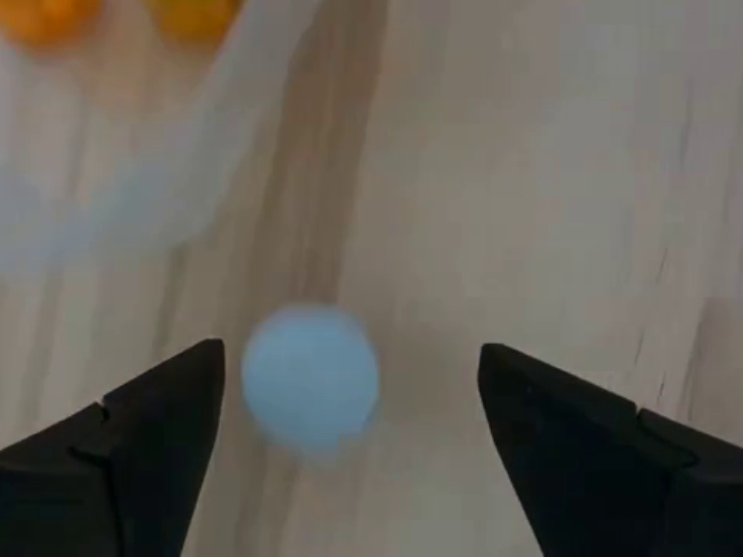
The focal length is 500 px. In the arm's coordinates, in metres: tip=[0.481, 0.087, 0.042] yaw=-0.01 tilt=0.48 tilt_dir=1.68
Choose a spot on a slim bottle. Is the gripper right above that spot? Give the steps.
Slim bottle: pixel (311, 379)
Going straight down, the gripper lands at: (362, 370)
Error right in the image: about -0.011 m
Error up in the image: about -0.002 m
Image right, in the arm's axes = (cos(yaw), sin(yaw)) = (cos(-0.01), sin(-0.01)) = (1.000, -0.010)
Image up, in the arm's axes = (-sin(yaw), cos(yaw)) = (0.010, 1.000)
Move = error right * image right + error up * image up = -0.011 * (1.000, -0.010) + (-0.002) * (0.010, 1.000) = (-0.011, -0.002) m
New position = tip + move = (0.481, 0.087) + (-0.011, -0.002) = (0.470, 0.085) m
Length of the move = sqrt((-0.011)^2 + (-0.002)^2) = 0.011 m
Lined up (within 0.02 m)? 0.011 < 0.02, so yes
